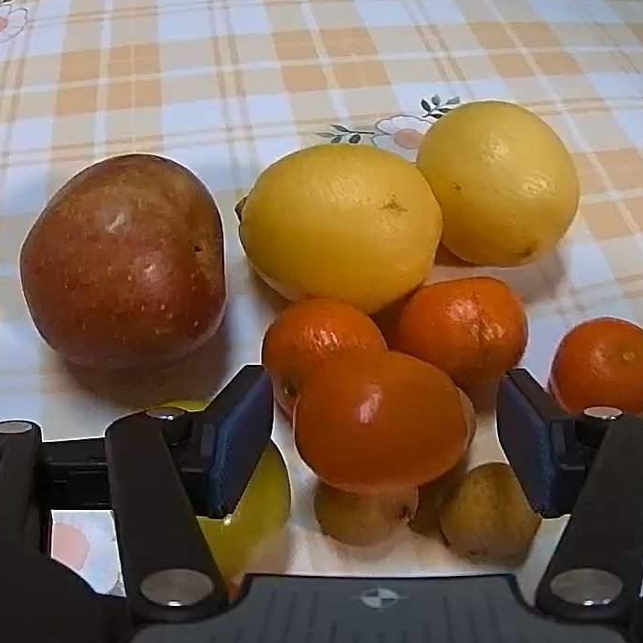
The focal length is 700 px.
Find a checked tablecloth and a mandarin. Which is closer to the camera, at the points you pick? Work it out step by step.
Checked tablecloth: at (489, 34), depth ≈ 36.1 cm
Mandarin: at (382, 421), depth ≈ 15.5 cm
Comparison: 15.5 < 36.1
Answer: mandarin
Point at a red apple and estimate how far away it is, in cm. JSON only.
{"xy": [122, 262], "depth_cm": 17.7}
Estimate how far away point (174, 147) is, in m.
0.277
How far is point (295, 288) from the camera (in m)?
0.209
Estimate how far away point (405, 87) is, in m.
0.320
